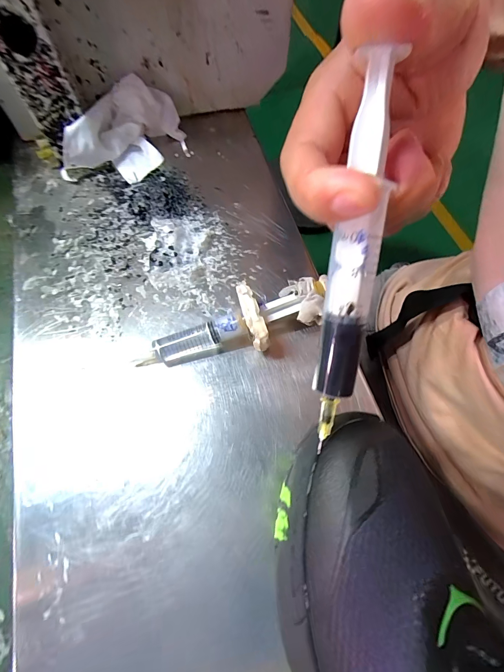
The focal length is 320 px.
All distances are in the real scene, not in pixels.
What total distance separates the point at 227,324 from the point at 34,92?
237 mm

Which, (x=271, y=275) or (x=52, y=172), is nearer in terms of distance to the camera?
(x=271, y=275)

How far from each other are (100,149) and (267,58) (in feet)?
0.599

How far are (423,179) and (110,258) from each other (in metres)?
0.231

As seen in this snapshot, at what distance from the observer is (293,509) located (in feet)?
0.438

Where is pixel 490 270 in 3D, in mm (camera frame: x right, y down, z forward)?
(157, -43, 208)

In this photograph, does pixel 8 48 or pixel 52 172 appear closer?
pixel 8 48

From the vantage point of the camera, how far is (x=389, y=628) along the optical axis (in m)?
0.104

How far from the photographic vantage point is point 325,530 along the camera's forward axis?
12.4cm

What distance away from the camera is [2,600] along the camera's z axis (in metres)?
0.192

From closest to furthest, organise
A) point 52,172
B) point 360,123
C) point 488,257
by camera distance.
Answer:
point 360,123, point 488,257, point 52,172

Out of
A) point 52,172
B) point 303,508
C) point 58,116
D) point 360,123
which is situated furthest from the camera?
point 52,172

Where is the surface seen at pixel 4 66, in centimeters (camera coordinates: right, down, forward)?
(-17.7, -19.3, 22.6)

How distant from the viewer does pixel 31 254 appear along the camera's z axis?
25.8 cm

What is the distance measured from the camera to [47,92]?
246 millimetres

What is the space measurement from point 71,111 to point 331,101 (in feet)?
0.831

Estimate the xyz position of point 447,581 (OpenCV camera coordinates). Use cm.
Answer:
(6.9, 8.6, 11.1)

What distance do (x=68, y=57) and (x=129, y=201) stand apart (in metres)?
0.122

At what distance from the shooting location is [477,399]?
0.269 m

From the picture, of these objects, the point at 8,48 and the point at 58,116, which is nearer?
the point at 8,48

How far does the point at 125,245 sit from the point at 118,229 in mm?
20

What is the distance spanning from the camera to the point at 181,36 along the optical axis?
27.0 centimetres

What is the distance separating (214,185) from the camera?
0.294 meters
